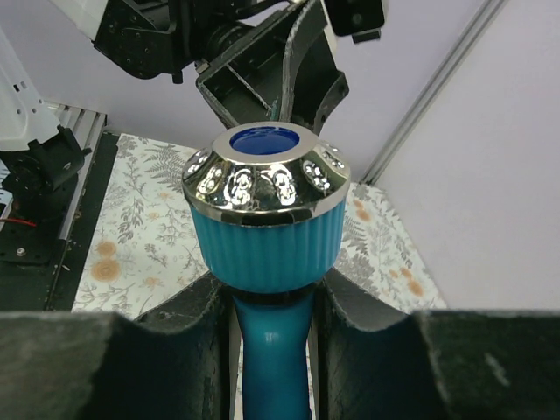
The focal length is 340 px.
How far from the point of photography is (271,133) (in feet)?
0.26

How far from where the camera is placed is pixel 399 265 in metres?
0.78

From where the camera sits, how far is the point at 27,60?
660mm

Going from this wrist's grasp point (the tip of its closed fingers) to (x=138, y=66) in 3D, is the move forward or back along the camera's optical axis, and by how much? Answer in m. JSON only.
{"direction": "forward", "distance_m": 0.165}

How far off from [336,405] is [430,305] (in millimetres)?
734

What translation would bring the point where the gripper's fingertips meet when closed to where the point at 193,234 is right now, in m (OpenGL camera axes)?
(-0.151, -0.024, -0.469)

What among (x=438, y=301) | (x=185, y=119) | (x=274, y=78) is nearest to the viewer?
(x=274, y=78)

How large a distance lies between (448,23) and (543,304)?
1.968ft

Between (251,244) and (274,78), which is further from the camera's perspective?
(274,78)

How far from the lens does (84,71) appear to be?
2.270 ft

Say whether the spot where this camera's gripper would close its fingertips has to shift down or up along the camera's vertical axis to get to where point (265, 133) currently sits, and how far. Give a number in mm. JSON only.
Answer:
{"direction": "up", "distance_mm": 36}

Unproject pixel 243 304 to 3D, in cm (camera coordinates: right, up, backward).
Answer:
(-0.9, -2.4, -8.7)

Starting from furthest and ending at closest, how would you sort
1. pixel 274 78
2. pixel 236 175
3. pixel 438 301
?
pixel 438 301, pixel 274 78, pixel 236 175

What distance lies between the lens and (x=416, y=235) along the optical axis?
33.72 inches

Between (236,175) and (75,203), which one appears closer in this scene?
(236,175)

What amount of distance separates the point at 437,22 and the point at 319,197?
85.5 centimetres

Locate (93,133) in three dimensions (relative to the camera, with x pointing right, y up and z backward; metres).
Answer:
(-0.385, 0.161, -0.706)

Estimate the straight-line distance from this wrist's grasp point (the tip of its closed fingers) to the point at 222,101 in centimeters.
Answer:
11.7

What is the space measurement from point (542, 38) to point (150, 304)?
0.83 metres

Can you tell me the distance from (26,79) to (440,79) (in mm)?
819

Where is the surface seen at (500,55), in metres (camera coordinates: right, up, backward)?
(0.459, 0.321, -0.700)

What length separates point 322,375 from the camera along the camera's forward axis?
91 millimetres

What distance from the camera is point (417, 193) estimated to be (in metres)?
0.87

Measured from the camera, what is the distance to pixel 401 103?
2.876 feet

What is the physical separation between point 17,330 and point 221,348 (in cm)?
5.6

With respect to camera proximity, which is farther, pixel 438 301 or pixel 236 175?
pixel 438 301

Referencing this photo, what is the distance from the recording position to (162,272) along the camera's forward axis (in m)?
0.54
